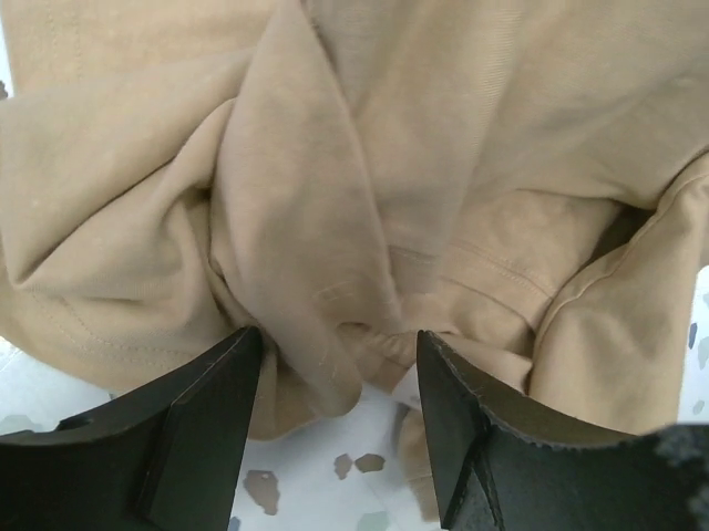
How far does the spot at pixel [94, 219] lie from the point of view of this shot (cm)? Number only.
=> 13.3
From the camera, how far is the spot at pixel [585, 347] (cm)? Number only.
=> 19.1
Camera distance of the spot at pixel [372, 139] (cm)? Number only.
=> 12.2
What distance is the spot at pixel [151, 278] from the camera at (cm)? Number only.
=> 13.9
how far away is the spot at pixel [207, 444] from the camera in this shot
I need it in cm. Number only.
=> 9.7
How far into the scene is the spot at pixel [51, 238], counting from the camera (cm)? Number only.
=> 13.2
Report the depth value at the spot at pixel [78, 110]. I need it in cm. Number only.
=> 12.5
So how far is the spot at pixel [585, 347] from the spot at pixel [78, 110] (cm)? Number only.
=> 21.0
